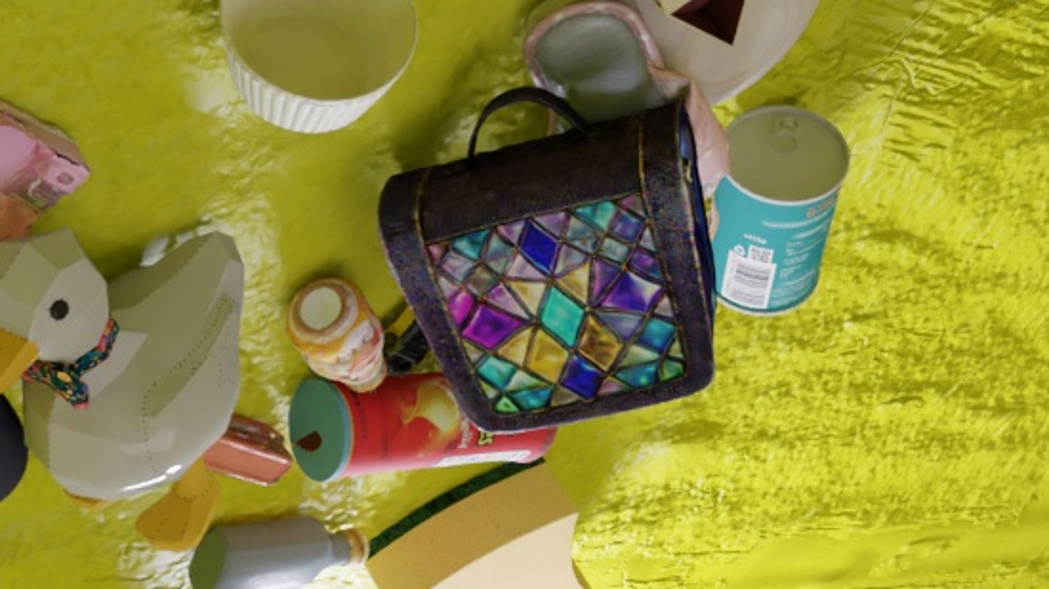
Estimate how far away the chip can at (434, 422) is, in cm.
141.6
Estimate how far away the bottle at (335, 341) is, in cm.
129.8
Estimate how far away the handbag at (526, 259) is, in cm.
118.7
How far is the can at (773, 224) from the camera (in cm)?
140.1
